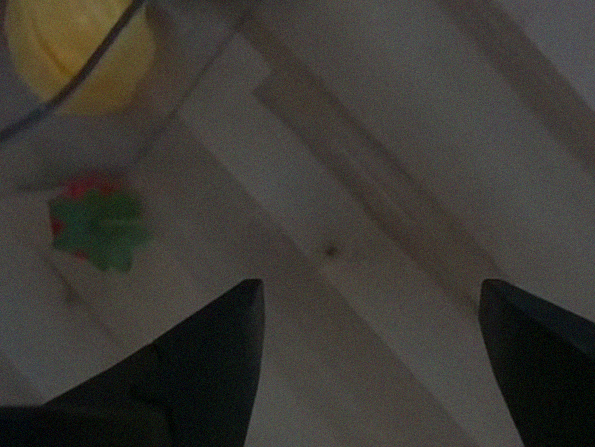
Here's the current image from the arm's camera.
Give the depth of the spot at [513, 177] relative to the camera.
19.9 cm
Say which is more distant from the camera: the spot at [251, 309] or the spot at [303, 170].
the spot at [303, 170]
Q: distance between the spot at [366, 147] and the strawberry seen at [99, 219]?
11.1 cm
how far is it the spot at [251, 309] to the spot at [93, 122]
16.4 cm
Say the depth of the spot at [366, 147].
20.7 cm
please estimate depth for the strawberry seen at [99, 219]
19.8 cm
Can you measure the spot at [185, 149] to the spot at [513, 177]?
14.2 cm
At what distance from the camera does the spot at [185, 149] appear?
21.7 cm
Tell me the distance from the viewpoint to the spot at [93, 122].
22.1 cm
